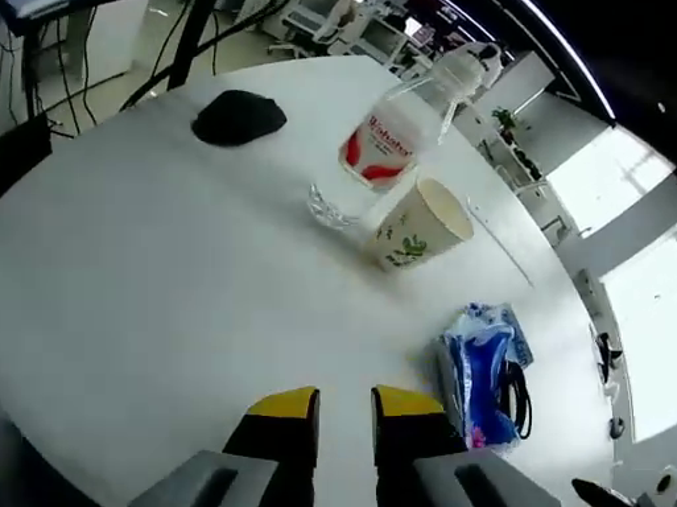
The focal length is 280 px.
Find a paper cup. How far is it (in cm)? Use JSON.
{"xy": [430, 222], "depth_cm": 20.3}
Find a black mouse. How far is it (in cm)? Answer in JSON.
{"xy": [239, 116], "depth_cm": 21.7}
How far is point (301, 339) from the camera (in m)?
0.182
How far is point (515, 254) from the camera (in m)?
0.562
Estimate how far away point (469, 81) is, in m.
0.137
